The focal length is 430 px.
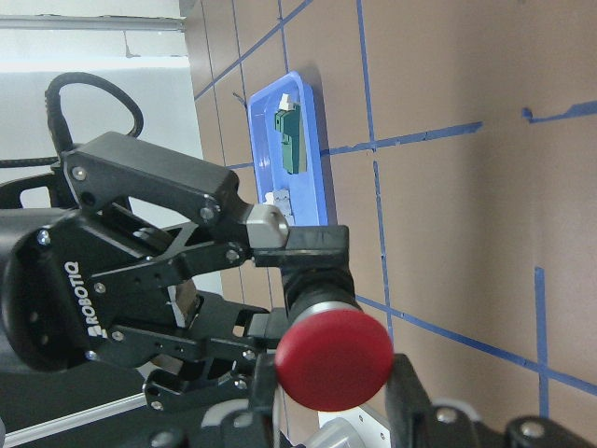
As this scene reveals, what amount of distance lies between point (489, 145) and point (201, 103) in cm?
109.1

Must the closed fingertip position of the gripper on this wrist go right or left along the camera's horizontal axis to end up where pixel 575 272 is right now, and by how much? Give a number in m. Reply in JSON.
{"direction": "right", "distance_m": 0.225}

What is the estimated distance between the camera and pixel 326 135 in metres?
0.705

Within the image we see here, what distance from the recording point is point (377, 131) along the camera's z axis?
586 millimetres

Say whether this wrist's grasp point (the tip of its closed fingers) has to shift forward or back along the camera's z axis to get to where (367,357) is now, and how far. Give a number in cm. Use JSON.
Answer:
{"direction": "back", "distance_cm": 1.9}

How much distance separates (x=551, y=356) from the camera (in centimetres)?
40.6

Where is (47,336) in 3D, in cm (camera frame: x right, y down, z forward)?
(-10.7, 4.8, 18.3)

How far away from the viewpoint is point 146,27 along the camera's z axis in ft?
4.576

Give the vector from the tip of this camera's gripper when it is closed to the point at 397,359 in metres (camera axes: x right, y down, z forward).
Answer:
(0.022, -0.011, -0.011)

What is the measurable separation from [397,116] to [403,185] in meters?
0.087

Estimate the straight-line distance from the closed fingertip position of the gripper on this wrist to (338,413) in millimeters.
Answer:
727

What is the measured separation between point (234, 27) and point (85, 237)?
0.937 metres

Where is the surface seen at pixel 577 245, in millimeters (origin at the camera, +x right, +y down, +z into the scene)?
(236, 18, 367)

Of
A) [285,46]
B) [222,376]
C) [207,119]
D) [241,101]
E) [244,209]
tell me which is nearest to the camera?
[244,209]

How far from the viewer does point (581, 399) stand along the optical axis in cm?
38.5

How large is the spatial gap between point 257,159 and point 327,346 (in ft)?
2.717

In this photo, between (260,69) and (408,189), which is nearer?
(408,189)

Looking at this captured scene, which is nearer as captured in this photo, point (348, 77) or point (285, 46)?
point (348, 77)

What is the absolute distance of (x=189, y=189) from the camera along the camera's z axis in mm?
159

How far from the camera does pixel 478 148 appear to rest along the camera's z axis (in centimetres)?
44.4

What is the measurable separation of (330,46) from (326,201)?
0.803ft

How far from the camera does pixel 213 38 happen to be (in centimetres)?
114.3

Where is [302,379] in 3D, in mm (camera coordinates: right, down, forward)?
(1, 51, 143)

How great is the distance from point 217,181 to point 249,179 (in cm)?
91.3

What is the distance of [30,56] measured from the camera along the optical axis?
159.5cm

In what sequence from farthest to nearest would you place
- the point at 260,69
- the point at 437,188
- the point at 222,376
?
the point at 260,69, the point at 437,188, the point at 222,376

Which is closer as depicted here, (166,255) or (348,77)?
(166,255)
